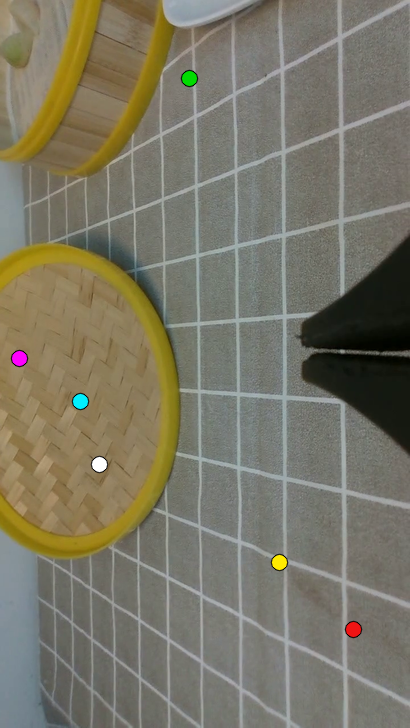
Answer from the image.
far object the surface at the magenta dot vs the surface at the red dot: the surface at the magenta dot
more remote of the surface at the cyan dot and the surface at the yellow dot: the surface at the cyan dot
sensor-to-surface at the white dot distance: 418mm
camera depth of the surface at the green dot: 361mm
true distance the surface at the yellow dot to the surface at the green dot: 326mm
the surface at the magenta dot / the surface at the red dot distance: 355mm
